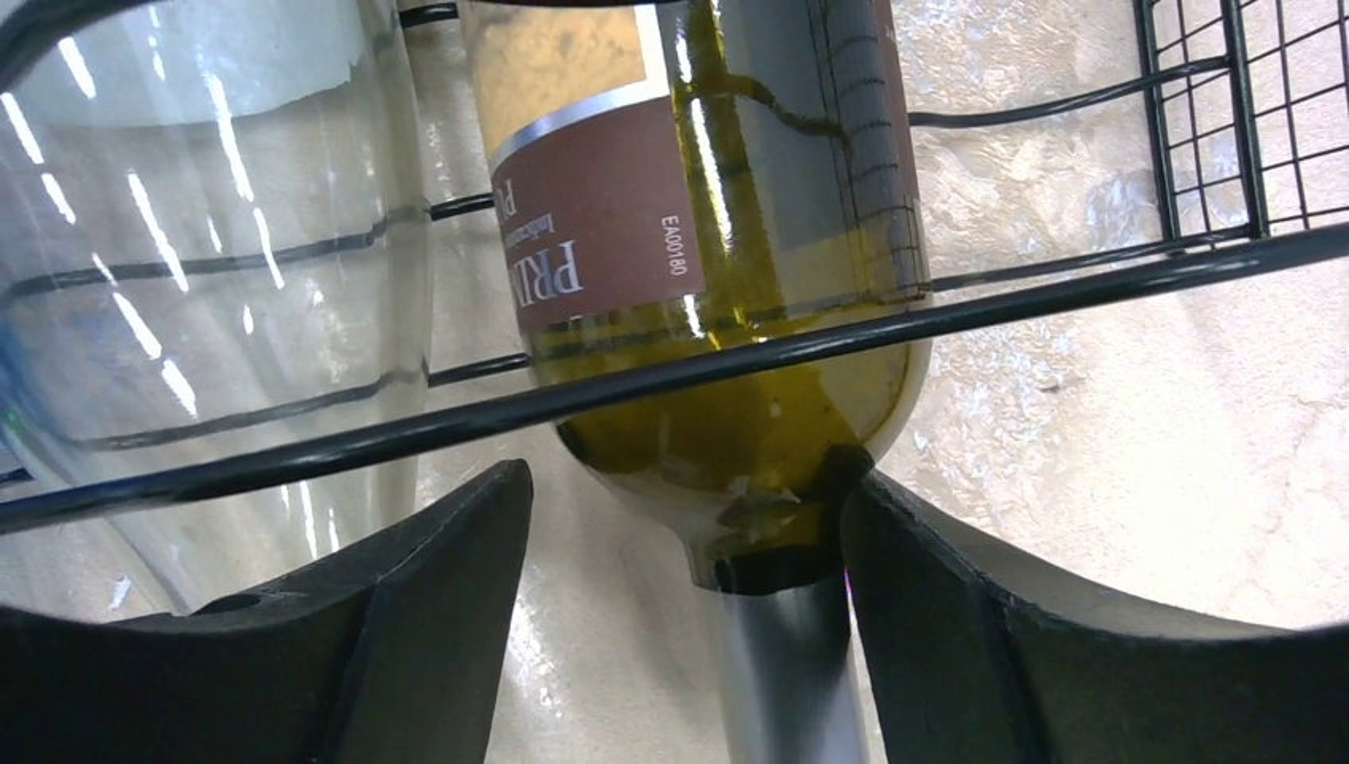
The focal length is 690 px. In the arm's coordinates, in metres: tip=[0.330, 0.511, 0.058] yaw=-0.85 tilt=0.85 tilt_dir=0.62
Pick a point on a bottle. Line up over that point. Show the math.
Bottle: at (695, 123)
Spot straight below the gripper: (678, 513)
Offset right in the image ≈ -0.004 m
Offset up in the image ≈ 0.064 m
Image right, in the arm's axes = (cos(yaw), sin(yaw)) = (cos(-0.85), sin(-0.85)) = (0.660, -0.751)
Image up, in the arm's axes = (-sin(yaw), cos(yaw)) = (0.751, 0.660)
Move = offset right * image right + offset up * image up = -0.004 * (0.660, -0.751) + 0.064 * (0.751, 0.660) = (0.045, 0.045) m
Target = tip + move = (0.330, 0.511) + (0.045, 0.045) = (0.375, 0.556) m
Distance to move = sqrt(0.045^2 + 0.045^2) = 0.064 m
Lined up before moving (within 0.02 m)? 0.064 >= 0.02, so no
